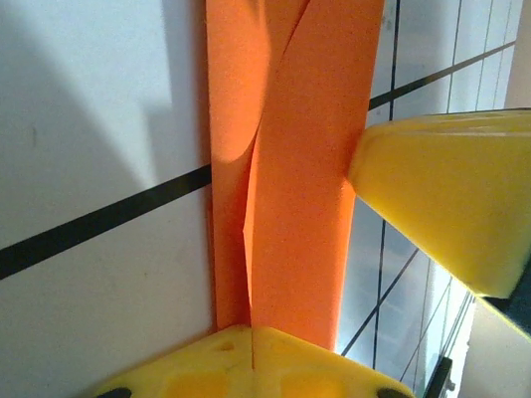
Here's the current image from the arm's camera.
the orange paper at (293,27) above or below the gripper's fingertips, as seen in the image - Above.
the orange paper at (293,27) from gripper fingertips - 7.4 cm.
